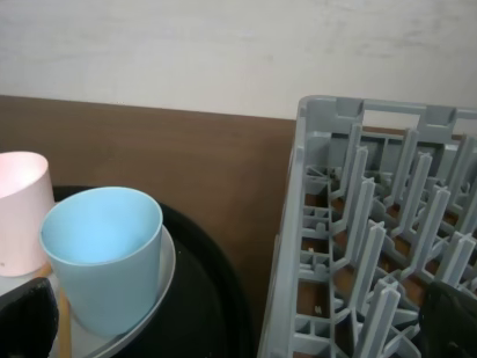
Lining my fingers up with the small blue cup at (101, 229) takes a sideways move of 10 cm to the left.
Along where the gripper points, the separation between its tips and the small blue cup is 16 cm.
